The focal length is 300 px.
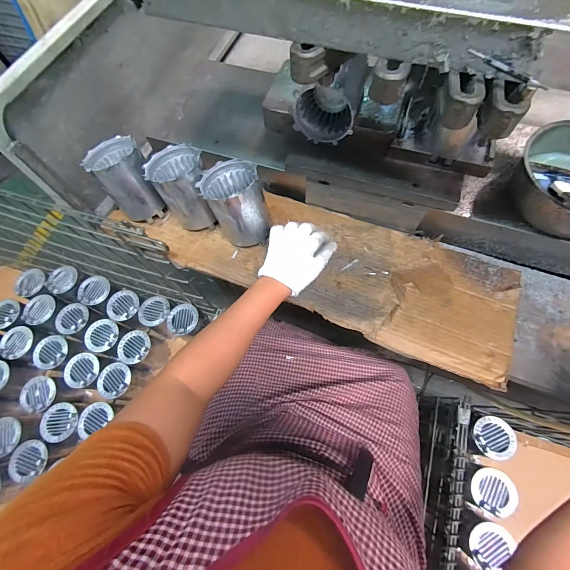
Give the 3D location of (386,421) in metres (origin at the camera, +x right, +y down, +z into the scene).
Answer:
(0.190, 0.256, 0.556)

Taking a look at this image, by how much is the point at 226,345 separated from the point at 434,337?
31.2cm

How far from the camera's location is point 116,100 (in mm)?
594

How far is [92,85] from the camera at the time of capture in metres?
0.537

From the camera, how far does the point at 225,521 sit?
237mm

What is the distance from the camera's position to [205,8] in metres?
0.292

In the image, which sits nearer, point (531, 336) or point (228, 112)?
point (531, 336)

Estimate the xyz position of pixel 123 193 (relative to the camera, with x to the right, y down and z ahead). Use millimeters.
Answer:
(-277, -157, 527)

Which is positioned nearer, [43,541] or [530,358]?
[43,541]

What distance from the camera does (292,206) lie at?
59.3 cm

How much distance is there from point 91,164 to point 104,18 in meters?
0.242

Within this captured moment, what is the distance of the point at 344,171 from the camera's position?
1.642 ft

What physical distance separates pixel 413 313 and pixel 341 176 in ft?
0.828

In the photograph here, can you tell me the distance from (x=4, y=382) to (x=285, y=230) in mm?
823

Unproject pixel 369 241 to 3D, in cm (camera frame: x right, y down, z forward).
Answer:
(15.4, -7.8, 54.7)

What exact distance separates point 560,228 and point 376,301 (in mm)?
284

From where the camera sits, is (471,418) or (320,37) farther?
(471,418)

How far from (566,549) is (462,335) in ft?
0.841

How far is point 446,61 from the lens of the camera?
0.258m

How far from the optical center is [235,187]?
1.751ft

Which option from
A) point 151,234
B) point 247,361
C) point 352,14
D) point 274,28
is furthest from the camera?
point 247,361

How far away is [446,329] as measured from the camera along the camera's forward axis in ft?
1.550

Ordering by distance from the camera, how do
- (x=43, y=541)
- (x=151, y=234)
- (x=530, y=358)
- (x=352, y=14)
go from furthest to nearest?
(x=151, y=234), (x=530, y=358), (x=352, y=14), (x=43, y=541)
